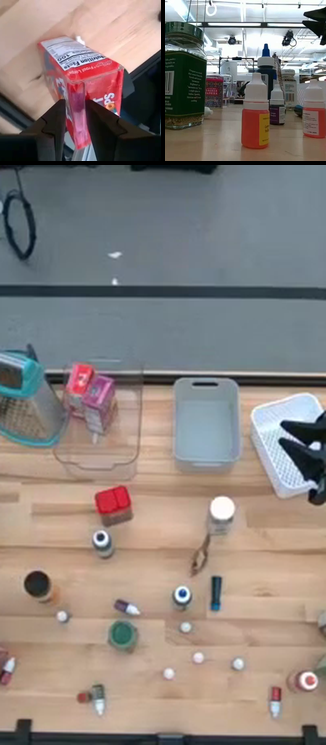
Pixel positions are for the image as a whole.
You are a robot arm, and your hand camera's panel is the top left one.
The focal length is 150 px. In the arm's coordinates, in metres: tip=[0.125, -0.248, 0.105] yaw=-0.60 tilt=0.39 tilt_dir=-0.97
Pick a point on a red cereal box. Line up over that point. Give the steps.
Red cereal box: at (82, 85)
Where the gripper would land: (76, 107)
Error right in the picture ≈ 0.001 m
Error up in the picture ≈ 0.021 m
Picture right, in the arm's axes = (cos(yaw), sin(yaw)) = (cos(-0.60), sin(-0.60)) = (0.825, -0.565)
Picture up, in the arm's axes = (-sin(yaw), cos(yaw)) = (0.565, 0.825)
Move = error right · picture right + error up · picture up = 0.001 · (0.825, -0.565) + 0.021 · (0.565, 0.825) = (0.013, 0.017) m
Target = tip + move = (0.125, -0.248) + (0.013, 0.017) = (0.138, -0.231) m
Length of the move = √(0.013² + 0.017²) = 0.021 m
Already lined up (within 0.02 m)? 0.021 ≥ 0.02, so no
